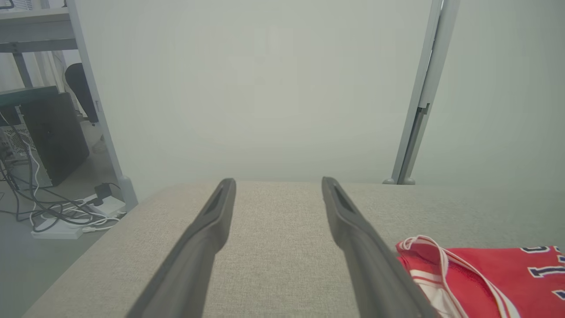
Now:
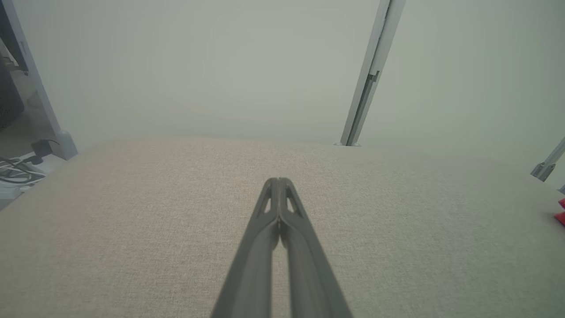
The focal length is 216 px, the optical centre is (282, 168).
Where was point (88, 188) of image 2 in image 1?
[154, 241]
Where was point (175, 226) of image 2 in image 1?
[246, 289]
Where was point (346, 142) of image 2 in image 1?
[397, 179]
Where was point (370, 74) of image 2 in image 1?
[419, 107]
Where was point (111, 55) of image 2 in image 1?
[171, 108]
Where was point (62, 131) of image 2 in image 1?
[123, 177]
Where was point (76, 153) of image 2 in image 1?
[135, 196]
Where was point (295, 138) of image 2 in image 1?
[342, 176]
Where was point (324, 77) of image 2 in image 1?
[370, 115]
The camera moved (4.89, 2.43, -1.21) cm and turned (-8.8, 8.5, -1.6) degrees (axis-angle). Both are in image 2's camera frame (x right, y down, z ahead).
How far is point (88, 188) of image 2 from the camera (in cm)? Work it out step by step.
Same point in image 1: (154, 241)
Lens distortion: too large to triangulate
Depth by eye: about 30.0 cm
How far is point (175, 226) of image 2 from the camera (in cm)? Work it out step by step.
Same point in image 1: (246, 289)
Lens distortion: small
With the camera's turn undone = (246, 289) rotated by (8.8, -8.5, 1.6) degrees = (213, 251)
Disparity in x = 213 - 175 = 38 px
Pixels from centre = 213 - 282 = -69 px
Depth = (focal length * move right - pixels from centre * move ahead) / disparity = (216 * 4.89 - (-69) * (-1.21)) / 38 = (1056.24 - 83.49) / 38 = 972.75 / 38 = 25.6 cm
